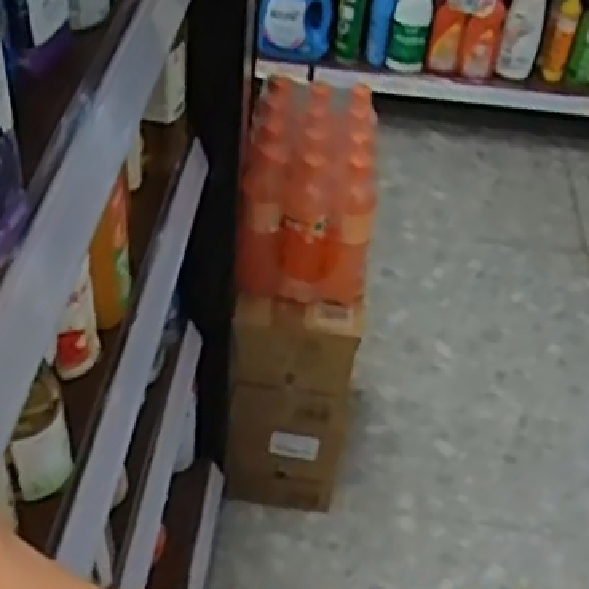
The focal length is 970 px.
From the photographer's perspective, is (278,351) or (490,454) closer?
(278,351)

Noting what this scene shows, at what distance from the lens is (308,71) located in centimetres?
287.1

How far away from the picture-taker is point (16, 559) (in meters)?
0.323

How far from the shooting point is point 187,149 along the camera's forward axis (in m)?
1.133

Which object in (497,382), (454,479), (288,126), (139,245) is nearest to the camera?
(139,245)

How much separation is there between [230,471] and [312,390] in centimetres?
26.1

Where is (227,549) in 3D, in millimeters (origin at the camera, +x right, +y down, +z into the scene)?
(-118, 448, 1688)

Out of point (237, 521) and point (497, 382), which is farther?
point (497, 382)

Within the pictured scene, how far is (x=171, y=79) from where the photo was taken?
1020 mm

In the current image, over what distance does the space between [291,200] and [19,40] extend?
0.781m

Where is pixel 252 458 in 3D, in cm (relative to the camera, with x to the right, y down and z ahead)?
(-7.1, 28.2, 164.9)

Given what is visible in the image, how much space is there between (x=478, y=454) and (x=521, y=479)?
11.7 cm

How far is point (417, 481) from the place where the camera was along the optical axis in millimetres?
1806

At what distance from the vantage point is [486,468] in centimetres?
185.4

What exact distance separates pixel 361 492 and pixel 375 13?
145.5cm

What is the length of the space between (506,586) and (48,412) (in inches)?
46.92

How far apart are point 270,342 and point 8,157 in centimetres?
100.8

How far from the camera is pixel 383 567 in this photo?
1.666 metres

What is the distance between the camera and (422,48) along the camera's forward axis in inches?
108.50

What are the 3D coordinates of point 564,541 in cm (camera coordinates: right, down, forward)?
(45.4, 41.7, 163.2)

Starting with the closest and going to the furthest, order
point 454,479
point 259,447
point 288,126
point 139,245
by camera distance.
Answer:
point 139,245, point 288,126, point 259,447, point 454,479

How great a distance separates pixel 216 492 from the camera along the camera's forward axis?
1.621 m

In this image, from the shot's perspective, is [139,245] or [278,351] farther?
[278,351]
